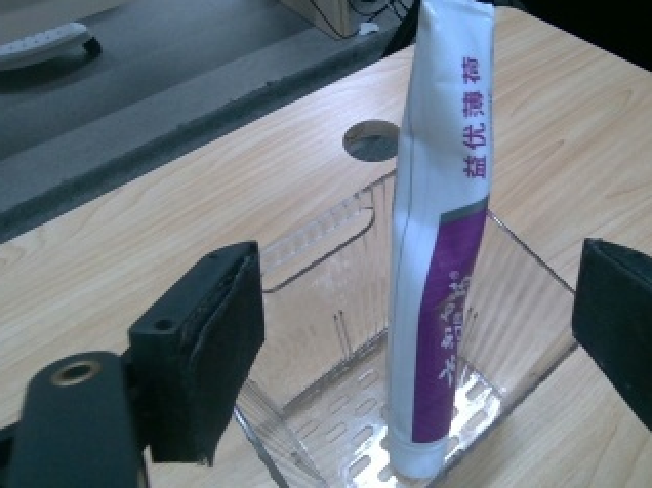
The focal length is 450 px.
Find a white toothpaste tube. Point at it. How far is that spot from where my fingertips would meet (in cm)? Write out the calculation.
Where the fingertips would meet: pixel (411, 271), depth ≈ 11.4 cm
White toothpaste tube: pixel (447, 134), depth ≈ 14.3 cm
Forward = object depth − fingertip depth = 14.3 − 11.4 = 2.9 cm
Right of the fingertips ≈ 1.4 cm
Down from the fingertips ≈ -4.2 cm
Distance = √(forward² + right² + down²) = √(2.9² + 1.4² + (-4.2)²) = 5.3 cm
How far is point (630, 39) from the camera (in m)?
1.010
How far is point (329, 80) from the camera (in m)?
1.505
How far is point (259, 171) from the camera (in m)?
0.340
